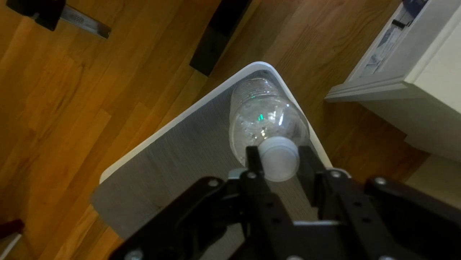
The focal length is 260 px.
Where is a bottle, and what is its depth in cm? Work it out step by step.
Position in the image: (269, 125)
Edge pixels: (236, 158), (293, 104)
Apparent size = sqrt((293 - 236)^2 + (158 - 104)^2) = 79 px
Real size ≈ 5.6 cm
Distance from the camera = focal length * real size / apparent size = 260 * 5.6 / 79 = 18.4 cm
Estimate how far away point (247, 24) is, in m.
0.925
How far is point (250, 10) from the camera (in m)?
0.918
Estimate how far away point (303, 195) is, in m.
0.469
